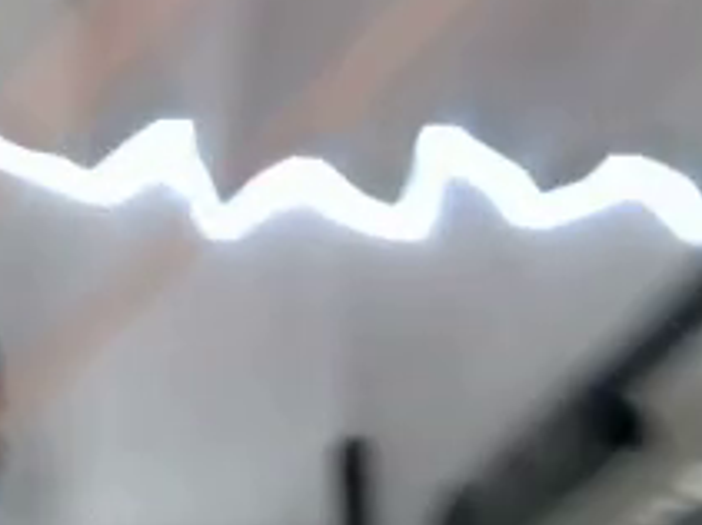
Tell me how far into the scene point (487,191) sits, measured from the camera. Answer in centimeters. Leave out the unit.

135.5

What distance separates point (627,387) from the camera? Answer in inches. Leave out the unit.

18.3

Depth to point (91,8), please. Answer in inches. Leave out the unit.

40.3

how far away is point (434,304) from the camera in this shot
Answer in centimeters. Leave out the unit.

128.5

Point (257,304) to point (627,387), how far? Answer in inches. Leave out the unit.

31.9

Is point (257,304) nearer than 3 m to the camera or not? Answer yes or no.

Yes.

